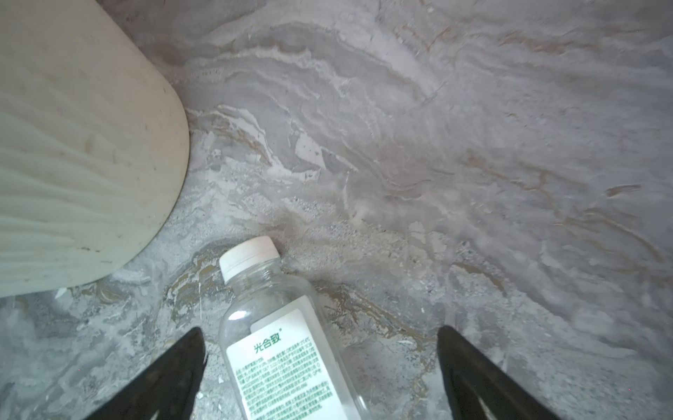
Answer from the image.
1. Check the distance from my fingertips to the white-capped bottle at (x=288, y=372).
6.2 centimeters
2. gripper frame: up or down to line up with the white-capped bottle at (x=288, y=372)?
down
